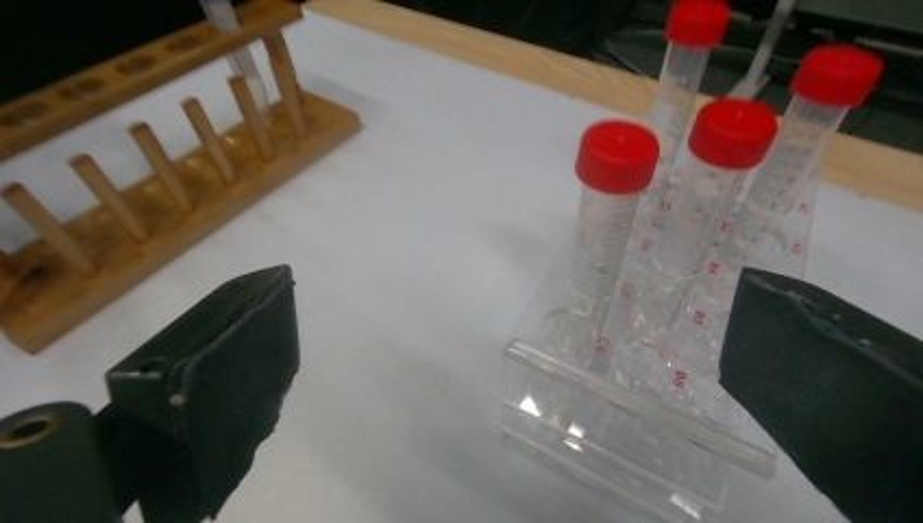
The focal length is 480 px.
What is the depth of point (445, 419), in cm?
21.0
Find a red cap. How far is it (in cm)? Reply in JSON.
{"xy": [619, 147], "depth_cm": 12.3}
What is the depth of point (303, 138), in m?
0.328
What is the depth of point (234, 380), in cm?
6.4
